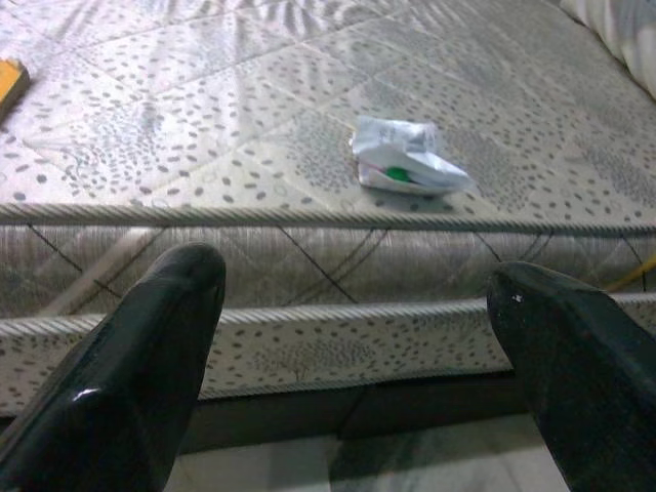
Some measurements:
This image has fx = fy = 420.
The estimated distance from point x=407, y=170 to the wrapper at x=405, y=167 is 0.3 centimeters.
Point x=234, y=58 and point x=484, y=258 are 30.4 centimeters apart.
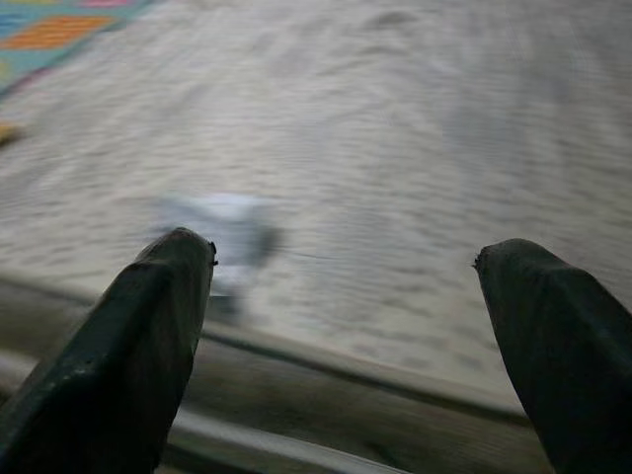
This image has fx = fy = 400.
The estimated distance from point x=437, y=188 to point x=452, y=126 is 9.2 centimeters.
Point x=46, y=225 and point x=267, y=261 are 18.7 centimeters apart.
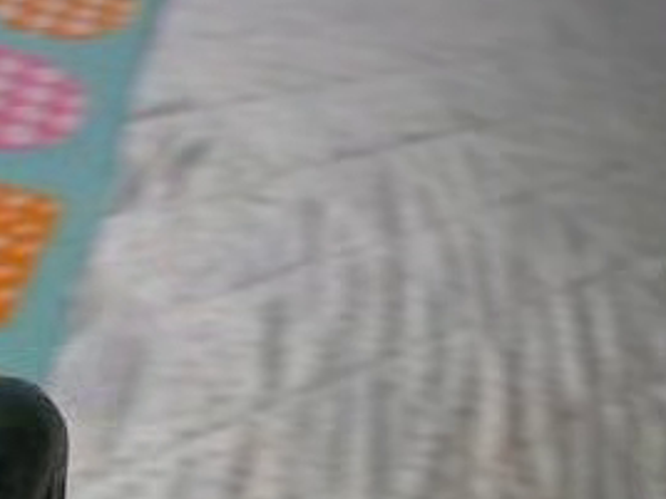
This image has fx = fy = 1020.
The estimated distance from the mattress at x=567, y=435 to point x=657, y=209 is 32.3 centimeters.
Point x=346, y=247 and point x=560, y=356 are 15.9 centimeters apart.
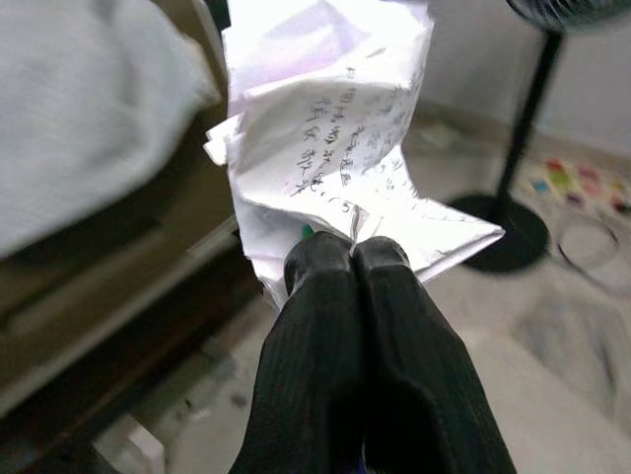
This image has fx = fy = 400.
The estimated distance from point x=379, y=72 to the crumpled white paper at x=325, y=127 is 2.0 centimeters.
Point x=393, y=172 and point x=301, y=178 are 3.8 centimeters apart.
